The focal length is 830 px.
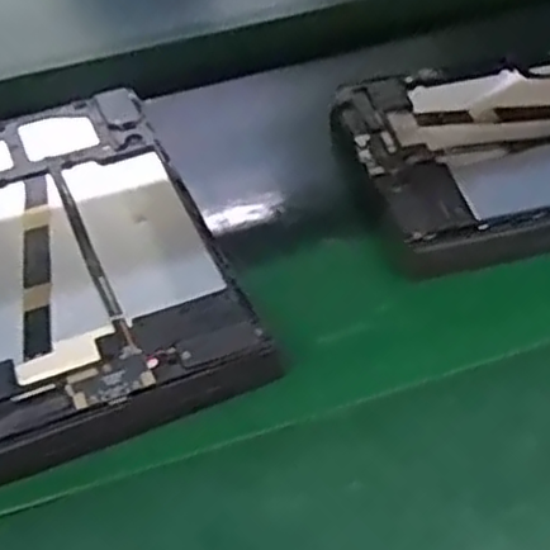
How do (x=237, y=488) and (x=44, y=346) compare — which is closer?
(x=237, y=488)

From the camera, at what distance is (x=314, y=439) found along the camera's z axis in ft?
1.22

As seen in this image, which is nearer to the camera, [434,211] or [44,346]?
[44,346]

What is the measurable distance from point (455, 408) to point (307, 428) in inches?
2.74

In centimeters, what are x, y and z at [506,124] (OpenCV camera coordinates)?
(13.9, -8.9, 51.0)

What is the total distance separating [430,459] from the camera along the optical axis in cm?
36.0

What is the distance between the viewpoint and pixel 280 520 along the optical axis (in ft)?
1.15

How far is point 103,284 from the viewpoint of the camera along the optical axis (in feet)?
1.42

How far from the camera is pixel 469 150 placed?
0.49 m

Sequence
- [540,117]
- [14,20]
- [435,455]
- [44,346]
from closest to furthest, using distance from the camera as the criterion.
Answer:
[435,455] → [44,346] → [540,117] → [14,20]

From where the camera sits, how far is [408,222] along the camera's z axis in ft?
1.49

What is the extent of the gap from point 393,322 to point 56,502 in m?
0.19

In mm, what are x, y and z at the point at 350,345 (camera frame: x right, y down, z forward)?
(39, 37, 424)

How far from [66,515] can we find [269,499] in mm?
92

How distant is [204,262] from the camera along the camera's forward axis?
44.1 centimetres

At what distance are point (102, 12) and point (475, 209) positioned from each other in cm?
43.8

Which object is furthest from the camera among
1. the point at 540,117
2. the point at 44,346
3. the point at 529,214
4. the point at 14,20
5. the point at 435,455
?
the point at 14,20

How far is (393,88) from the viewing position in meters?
0.54

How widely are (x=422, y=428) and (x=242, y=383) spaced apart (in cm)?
8.8

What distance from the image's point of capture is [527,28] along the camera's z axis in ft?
2.01

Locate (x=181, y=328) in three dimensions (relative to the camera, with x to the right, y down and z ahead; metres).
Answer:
(-0.045, 0.027, 0.406)

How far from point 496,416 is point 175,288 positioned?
0.17m
